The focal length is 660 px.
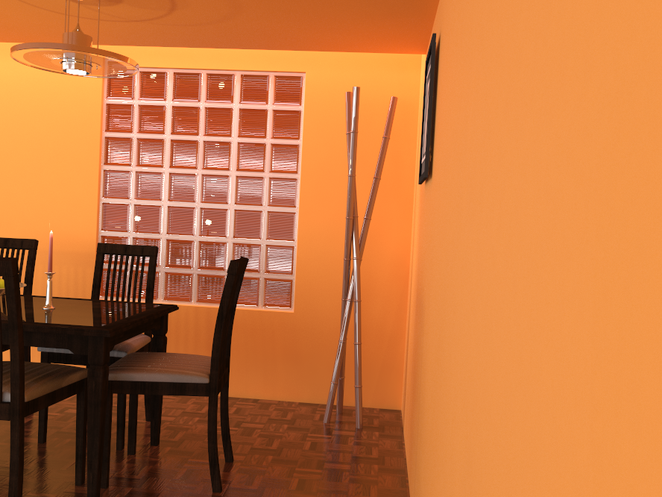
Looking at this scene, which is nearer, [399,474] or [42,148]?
[399,474]

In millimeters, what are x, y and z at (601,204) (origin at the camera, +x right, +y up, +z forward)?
(184, 30, 453)

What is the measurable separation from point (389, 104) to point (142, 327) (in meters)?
1.71

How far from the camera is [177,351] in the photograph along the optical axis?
351 cm

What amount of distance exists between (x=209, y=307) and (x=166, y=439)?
87 cm

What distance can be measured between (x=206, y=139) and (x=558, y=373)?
3.12 meters

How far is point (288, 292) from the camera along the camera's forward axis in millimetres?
3467

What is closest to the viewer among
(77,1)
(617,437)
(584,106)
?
(617,437)

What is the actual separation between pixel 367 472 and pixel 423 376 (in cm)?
73

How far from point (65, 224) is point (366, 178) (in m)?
1.63

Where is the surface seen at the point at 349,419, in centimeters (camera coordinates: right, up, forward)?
(9, -83, 322)

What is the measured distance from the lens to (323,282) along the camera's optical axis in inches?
135

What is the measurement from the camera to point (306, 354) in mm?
3455

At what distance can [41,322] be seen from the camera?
2.13 m

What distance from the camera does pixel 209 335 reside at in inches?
138

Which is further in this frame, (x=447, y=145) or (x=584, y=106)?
(x=447, y=145)

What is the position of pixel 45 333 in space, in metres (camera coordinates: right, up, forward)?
(-0.92, -0.27, 2.10)

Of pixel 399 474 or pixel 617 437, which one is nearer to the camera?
pixel 617 437

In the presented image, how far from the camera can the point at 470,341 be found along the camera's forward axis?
1043 millimetres

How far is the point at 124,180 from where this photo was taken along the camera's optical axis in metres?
3.52

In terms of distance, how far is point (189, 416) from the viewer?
10.2 ft

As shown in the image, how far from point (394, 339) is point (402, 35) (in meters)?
1.52

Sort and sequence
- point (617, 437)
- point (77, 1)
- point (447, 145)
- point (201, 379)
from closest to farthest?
1. point (617, 437)
2. point (447, 145)
3. point (201, 379)
4. point (77, 1)
